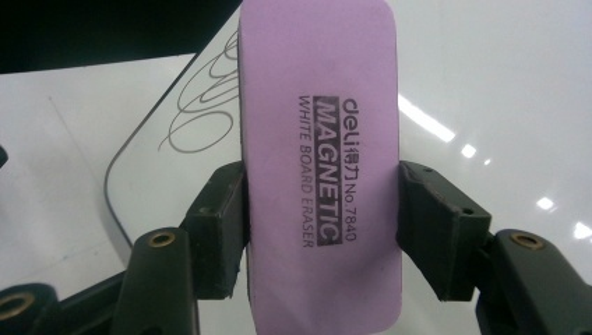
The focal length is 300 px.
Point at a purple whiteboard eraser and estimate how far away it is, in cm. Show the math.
Pixel: (317, 45)
Edge pixels: (245, 169), (397, 164)
Apparent size = sqrt((397 - 245)**2 + (169 - 164)**2) = 152 px
Actual size ~ 4.5 cm
Distance = focal length * actual size / apparent size = 300 * 4.5 / 152 = 8.9 cm
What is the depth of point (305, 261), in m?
0.09
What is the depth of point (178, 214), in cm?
21.0
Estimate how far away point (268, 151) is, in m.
0.09
